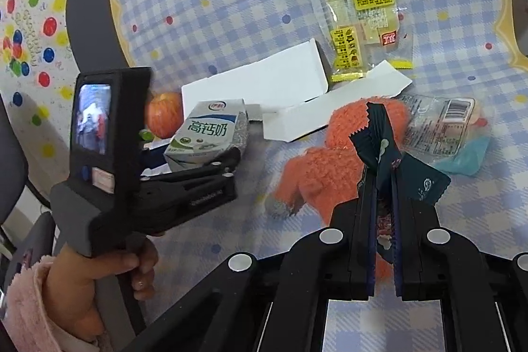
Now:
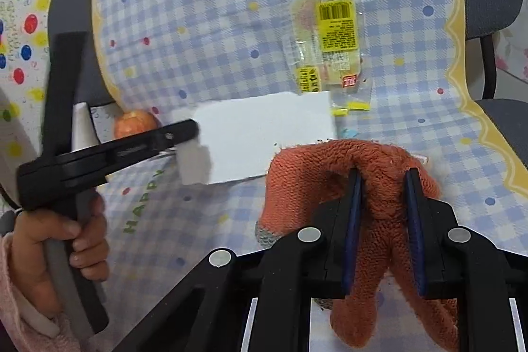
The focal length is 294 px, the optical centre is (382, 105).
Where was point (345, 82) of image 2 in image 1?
[384, 40]
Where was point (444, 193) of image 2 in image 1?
[503, 156]
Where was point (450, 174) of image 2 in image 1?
[508, 135]
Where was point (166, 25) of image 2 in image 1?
[188, 0]
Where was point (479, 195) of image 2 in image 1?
out of view
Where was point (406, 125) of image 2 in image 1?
[455, 83]
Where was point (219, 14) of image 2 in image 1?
out of view
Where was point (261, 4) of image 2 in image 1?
out of view
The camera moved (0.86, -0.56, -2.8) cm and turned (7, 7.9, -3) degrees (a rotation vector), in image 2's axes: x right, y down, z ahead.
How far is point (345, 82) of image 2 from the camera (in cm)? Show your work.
In image 1: (384, 40)
Lens distortion: small
Corrected for the turn = (384, 40) rotated by (-7, -7.9, 3) degrees = (346, 76)
Parallax in y = 76 − 82 = -6 px, too small to triangulate
Estimated depth ≈ 39.5 cm
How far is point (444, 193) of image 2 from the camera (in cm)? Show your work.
In image 1: (503, 156)
Lens distortion: too large to triangulate
Estimated depth ≈ 26.2 cm
